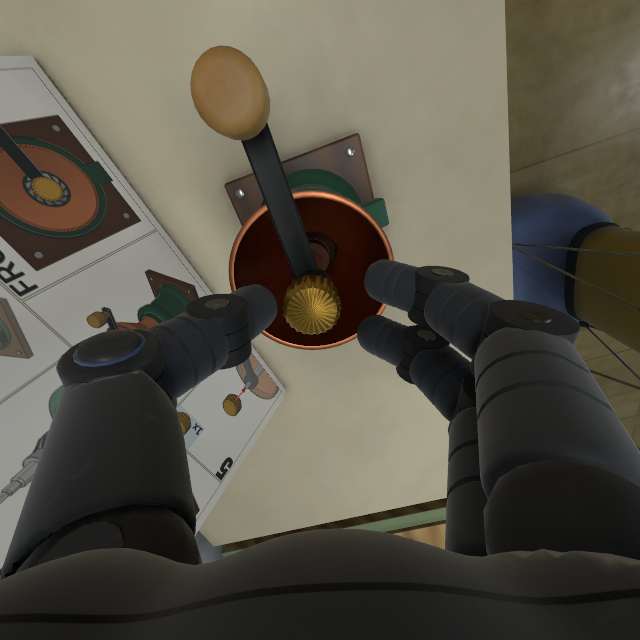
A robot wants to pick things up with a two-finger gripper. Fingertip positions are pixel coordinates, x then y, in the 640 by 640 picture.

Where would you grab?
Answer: [[219, 158], [275, 47]]

